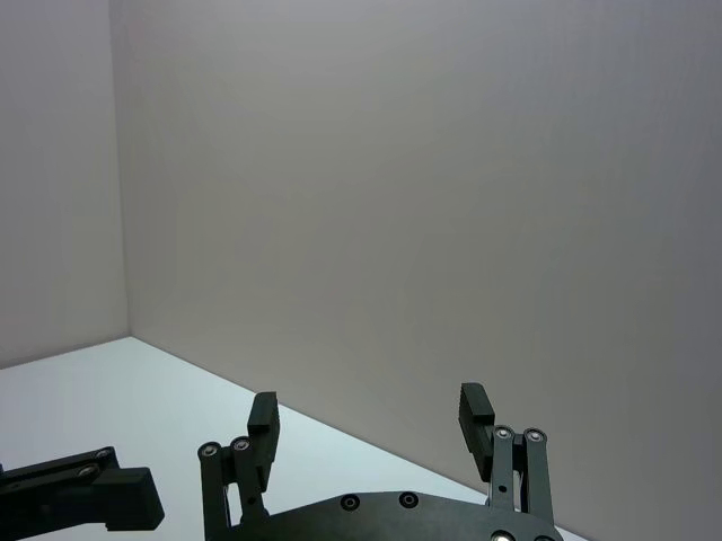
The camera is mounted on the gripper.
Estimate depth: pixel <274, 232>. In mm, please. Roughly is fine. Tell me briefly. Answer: Pixel <274, 232> lies at roughly 579 millimetres from the camera.
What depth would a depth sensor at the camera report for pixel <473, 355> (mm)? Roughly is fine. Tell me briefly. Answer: Pixel <473, 355> is at a depth of 449 millimetres.
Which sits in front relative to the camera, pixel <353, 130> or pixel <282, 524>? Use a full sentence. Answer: When pixel <353, 130> and pixel <282, 524> are compared by distance to the camera, the closer is pixel <282, 524>.
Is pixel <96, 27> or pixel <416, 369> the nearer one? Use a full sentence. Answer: Of pixel <96, 27> and pixel <416, 369>, nearest the camera position is pixel <416, 369>.
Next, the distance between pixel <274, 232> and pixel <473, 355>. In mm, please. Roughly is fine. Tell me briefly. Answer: Pixel <274, 232> and pixel <473, 355> are 293 millimetres apart.
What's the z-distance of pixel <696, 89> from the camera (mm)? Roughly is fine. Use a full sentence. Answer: From where the picture was taken, pixel <696, 89> is about 316 millimetres away.
